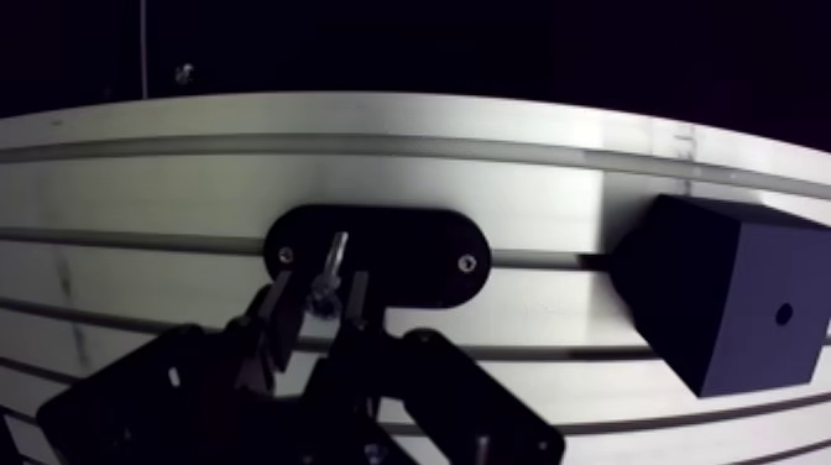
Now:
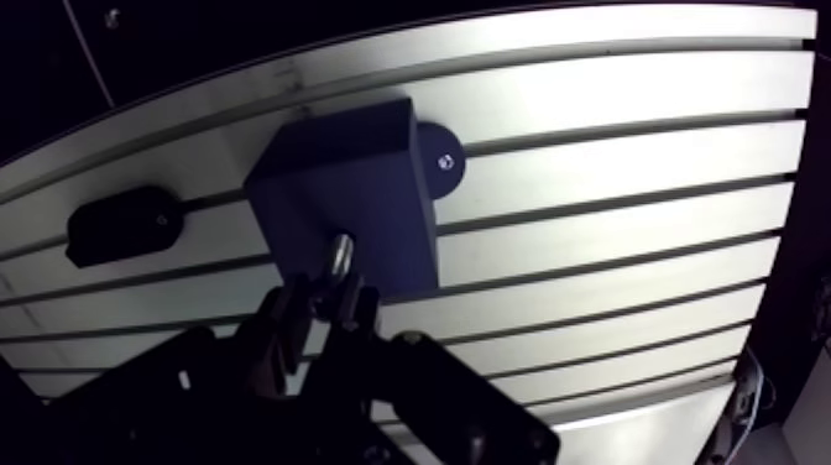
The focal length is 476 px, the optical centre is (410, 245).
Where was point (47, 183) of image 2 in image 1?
[254, 151]
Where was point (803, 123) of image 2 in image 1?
out of view
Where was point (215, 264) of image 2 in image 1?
[478, 349]
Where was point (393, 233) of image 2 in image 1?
[813, 314]
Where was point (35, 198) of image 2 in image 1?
[218, 165]
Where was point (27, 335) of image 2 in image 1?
[53, 370]
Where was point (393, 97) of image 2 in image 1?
[752, 199]
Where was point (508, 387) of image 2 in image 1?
out of view
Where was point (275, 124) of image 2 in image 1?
[654, 189]
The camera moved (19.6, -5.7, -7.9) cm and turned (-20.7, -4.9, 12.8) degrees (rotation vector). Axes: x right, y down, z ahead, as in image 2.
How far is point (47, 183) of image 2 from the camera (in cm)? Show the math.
In image 1: (254, 151)
Lens distortion: too large to triangulate
Depth by eye ~ 27.4 cm
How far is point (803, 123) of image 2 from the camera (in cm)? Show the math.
In image 1: out of view, so can't triangulate
Depth by eye ~ 23.7 cm
